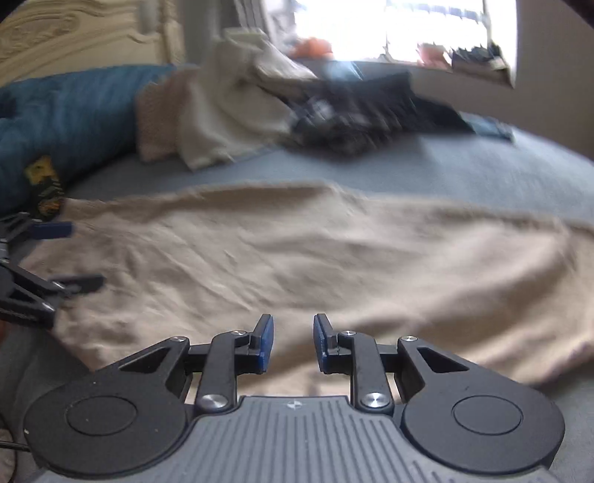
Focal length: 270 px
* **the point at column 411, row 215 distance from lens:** 0.265 metres.
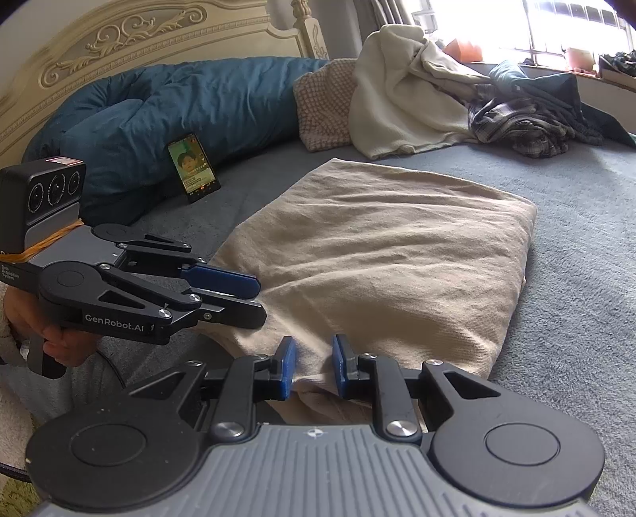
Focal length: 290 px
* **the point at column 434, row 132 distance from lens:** 0.484 metres.
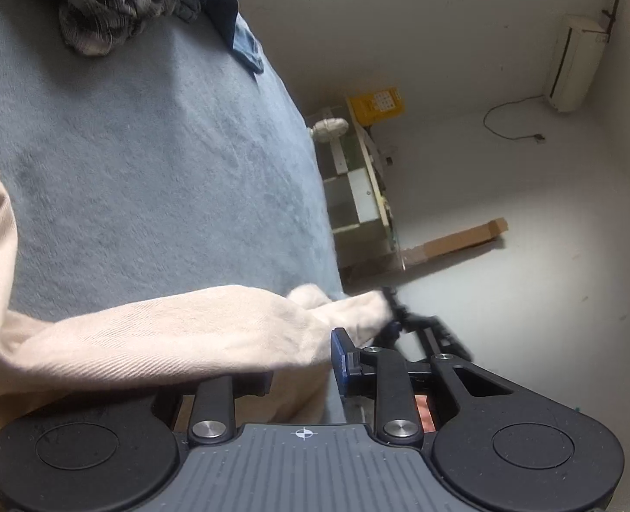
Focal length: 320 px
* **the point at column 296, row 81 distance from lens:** 1.586 metres.
